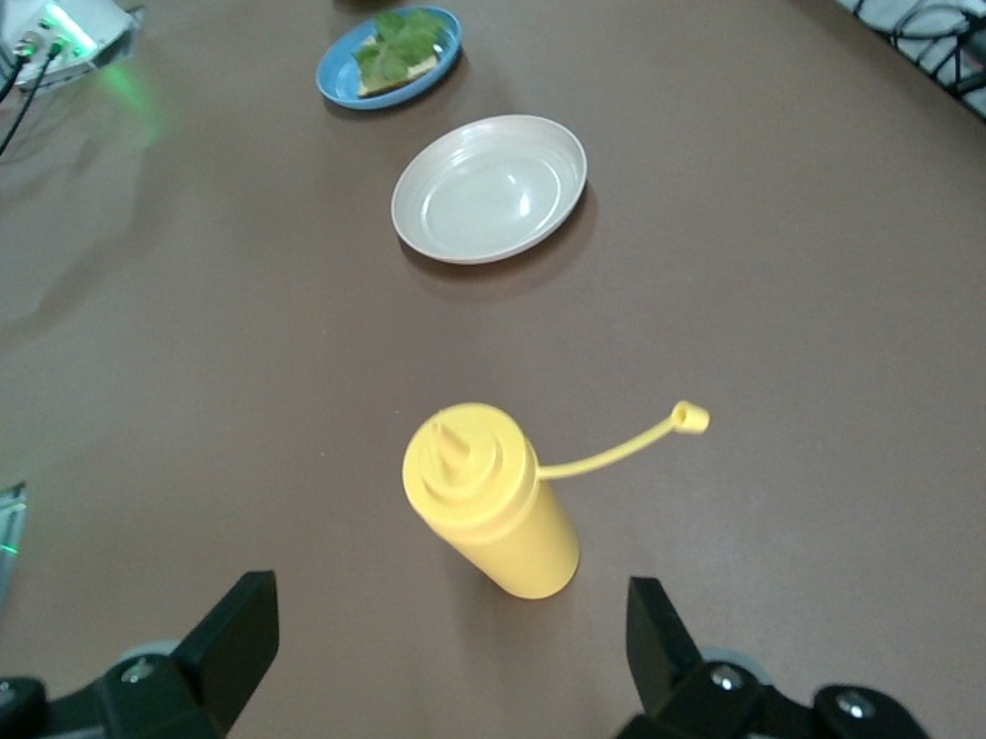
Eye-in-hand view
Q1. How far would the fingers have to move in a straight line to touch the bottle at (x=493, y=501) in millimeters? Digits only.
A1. 96

